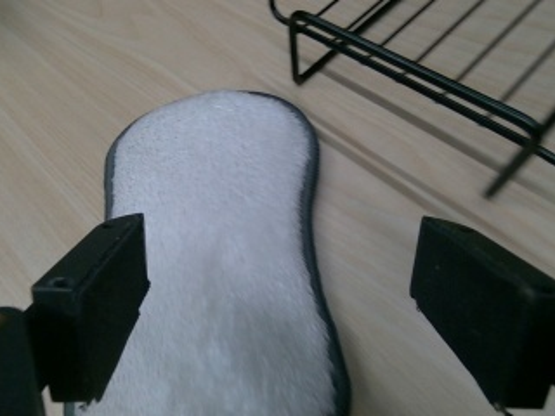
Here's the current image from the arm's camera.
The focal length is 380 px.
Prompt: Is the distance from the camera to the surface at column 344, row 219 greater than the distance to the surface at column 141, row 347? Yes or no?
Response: yes

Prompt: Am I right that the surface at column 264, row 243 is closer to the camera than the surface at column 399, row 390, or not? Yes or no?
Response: no

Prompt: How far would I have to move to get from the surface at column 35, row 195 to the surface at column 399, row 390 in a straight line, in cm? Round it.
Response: 18 cm

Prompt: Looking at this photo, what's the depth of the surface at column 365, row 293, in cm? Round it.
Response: 15 cm

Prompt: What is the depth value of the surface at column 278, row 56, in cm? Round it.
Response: 21 cm

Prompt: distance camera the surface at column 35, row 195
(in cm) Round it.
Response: 18 cm

